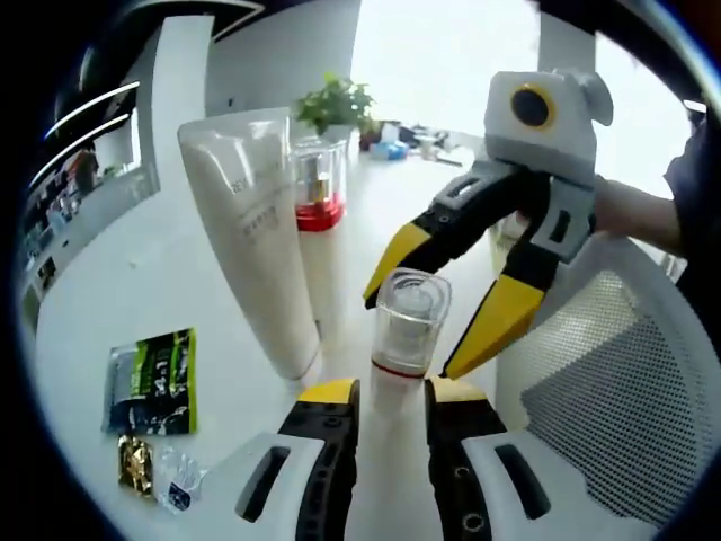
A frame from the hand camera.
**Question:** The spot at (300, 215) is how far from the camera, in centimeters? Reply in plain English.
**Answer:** Approximately 12.4 cm.

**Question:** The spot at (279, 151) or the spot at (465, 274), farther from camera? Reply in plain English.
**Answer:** The spot at (465, 274) is the farther one.

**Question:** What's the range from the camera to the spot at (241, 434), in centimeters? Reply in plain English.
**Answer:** Close to 12.9 cm.

